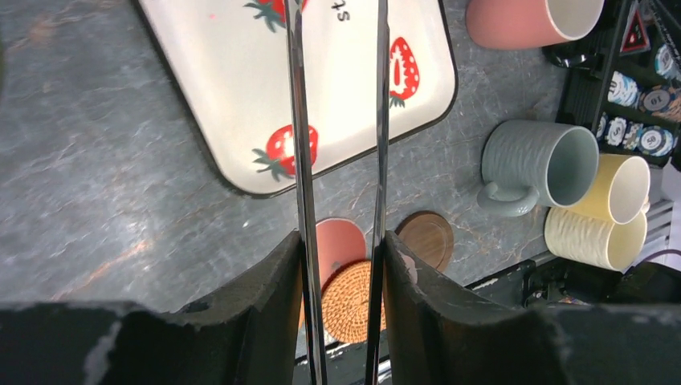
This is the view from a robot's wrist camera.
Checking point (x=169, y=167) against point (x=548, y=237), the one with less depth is point (x=169, y=167).
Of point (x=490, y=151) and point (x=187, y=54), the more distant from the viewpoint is point (x=490, y=151).
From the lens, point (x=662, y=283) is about 42.4 cm away.
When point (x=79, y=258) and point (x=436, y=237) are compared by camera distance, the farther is point (x=436, y=237).
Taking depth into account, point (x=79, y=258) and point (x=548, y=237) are 55.2 cm apart.
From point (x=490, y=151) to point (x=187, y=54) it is 33.3 cm.
